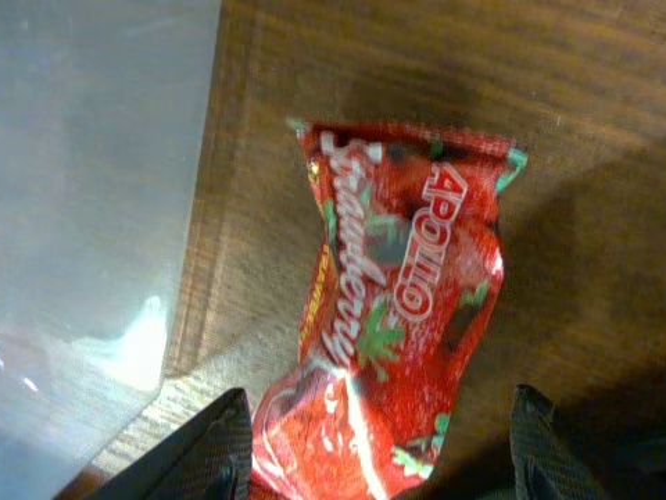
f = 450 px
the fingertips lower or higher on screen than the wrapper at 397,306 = lower
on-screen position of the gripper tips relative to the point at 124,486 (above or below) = above
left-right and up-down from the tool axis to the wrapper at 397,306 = right: 0.004 metres; up: 0.022 metres
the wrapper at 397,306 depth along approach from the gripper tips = 0.006 metres
